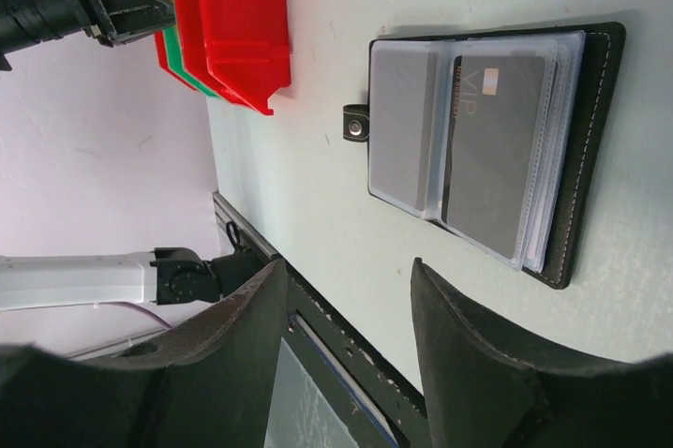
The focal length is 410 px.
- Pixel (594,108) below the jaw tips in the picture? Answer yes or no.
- no
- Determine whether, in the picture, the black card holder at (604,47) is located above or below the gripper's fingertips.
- above
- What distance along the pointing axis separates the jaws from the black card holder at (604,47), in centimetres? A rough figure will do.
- 5 cm
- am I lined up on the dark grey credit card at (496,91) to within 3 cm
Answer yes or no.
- no
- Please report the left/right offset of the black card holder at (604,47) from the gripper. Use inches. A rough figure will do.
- right by 3 in
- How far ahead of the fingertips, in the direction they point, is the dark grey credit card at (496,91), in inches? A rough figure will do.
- 3 in
